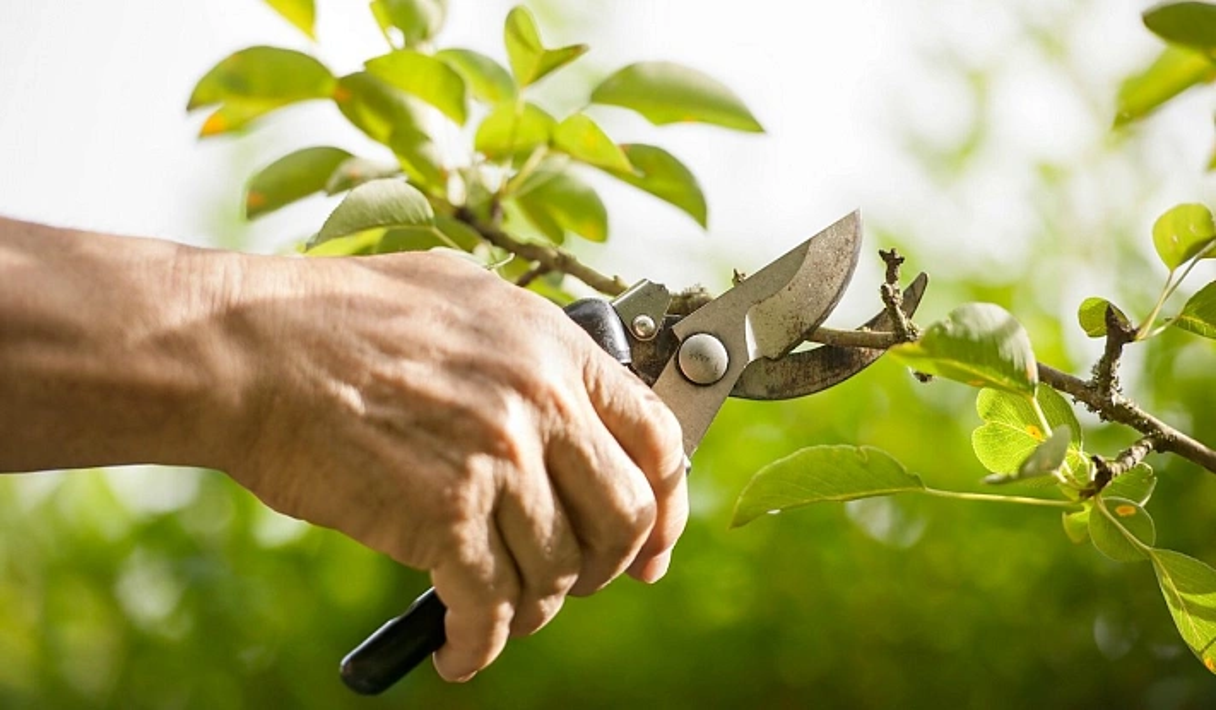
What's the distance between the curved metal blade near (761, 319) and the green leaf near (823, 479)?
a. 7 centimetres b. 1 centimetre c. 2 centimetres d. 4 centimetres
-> a.
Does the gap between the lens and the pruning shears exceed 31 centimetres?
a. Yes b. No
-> a.
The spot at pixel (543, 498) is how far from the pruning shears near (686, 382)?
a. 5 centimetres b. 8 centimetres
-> b.
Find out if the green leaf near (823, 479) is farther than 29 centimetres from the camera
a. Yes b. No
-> a.
